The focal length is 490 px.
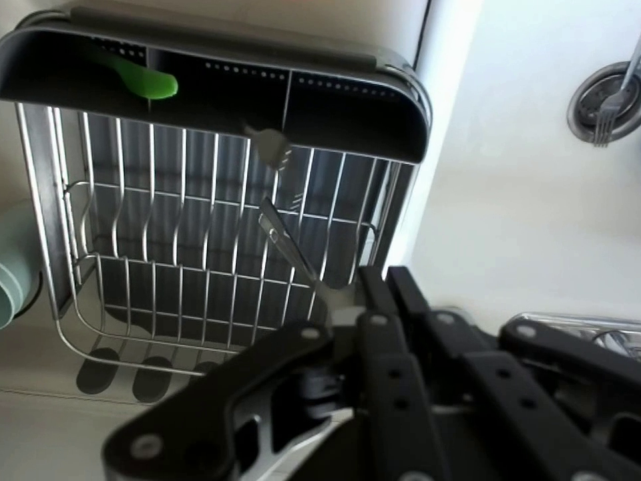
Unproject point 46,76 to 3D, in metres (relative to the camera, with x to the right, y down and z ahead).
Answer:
(-0.200, -0.120, 0.349)

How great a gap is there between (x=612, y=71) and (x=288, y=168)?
478mm

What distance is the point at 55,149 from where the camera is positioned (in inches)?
16.86

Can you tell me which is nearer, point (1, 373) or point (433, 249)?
point (1, 373)

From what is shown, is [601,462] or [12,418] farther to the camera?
[12,418]

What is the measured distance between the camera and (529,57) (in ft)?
2.134

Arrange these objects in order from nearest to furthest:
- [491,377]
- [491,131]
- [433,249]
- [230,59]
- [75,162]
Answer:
[491,377], [230,59], [75,162], [491,131], [433,249]

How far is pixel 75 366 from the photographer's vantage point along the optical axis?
0.588 metres

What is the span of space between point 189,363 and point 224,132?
0.330 m

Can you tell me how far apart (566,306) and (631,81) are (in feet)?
1.283

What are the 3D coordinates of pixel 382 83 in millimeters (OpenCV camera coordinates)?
(40, -103, 325)

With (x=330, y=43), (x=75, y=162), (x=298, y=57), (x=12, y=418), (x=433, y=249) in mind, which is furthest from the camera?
(x=433, y=249)

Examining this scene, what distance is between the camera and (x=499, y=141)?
0.719m

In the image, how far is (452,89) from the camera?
47.4cm

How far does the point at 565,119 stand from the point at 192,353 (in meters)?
0.594

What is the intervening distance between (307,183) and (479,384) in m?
0.400

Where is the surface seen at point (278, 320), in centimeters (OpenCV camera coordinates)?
(-5.1, 9.6, 58.5)

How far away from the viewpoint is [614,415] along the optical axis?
105 mm

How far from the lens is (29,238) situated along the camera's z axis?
1.615 ft

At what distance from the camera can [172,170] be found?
48.3 cm

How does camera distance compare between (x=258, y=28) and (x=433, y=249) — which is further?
(x=433, y=249)

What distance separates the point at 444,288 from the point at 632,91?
15.37 inches

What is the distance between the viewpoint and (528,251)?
82.1 centimetres
